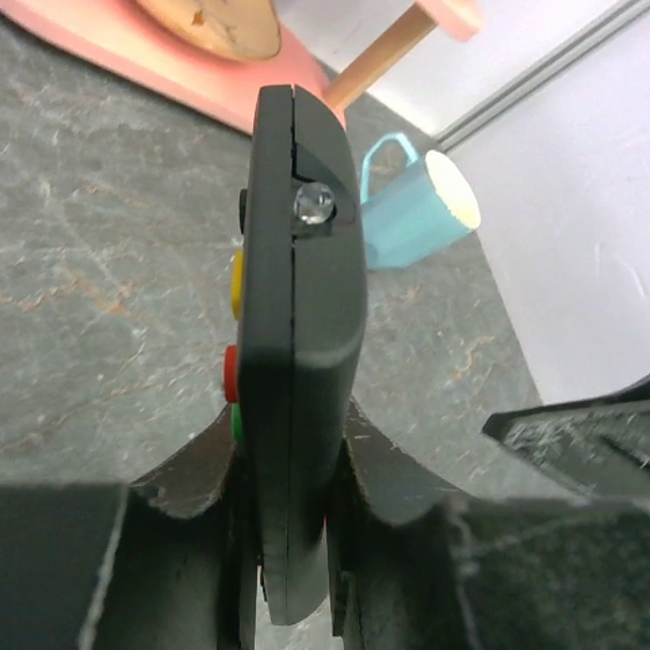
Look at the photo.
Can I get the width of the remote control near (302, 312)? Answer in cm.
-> 1.3 centimetres
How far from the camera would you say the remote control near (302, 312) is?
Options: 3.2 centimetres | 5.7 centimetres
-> 5.7 centimetres
